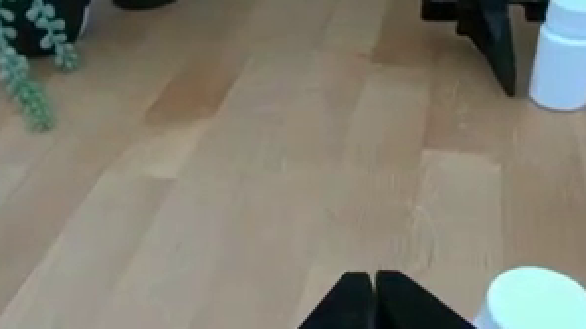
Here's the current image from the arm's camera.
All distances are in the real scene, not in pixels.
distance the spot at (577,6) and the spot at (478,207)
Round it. 0.14 meters.
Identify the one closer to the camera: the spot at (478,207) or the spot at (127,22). The spot at (478,207).
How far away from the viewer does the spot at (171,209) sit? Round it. 0.36 meters.
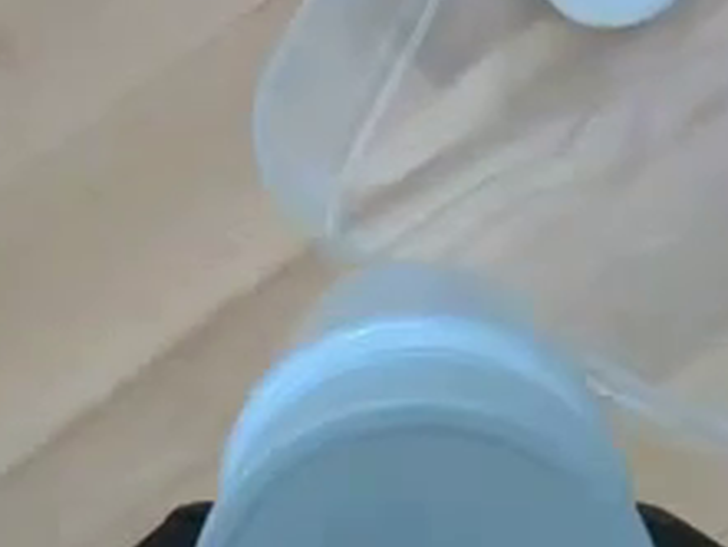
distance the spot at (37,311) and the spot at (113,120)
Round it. 0.05 meters.
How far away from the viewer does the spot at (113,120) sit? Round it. 0.28 meters.
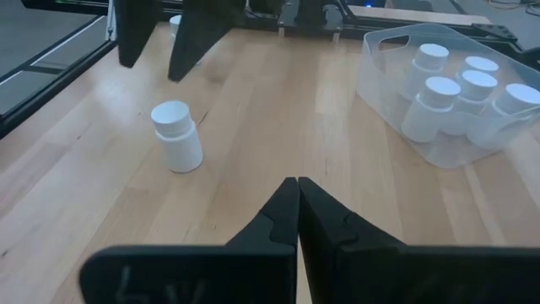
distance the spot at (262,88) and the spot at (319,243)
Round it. 0.36 meters.
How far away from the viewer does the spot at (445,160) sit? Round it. 0.31 meters.
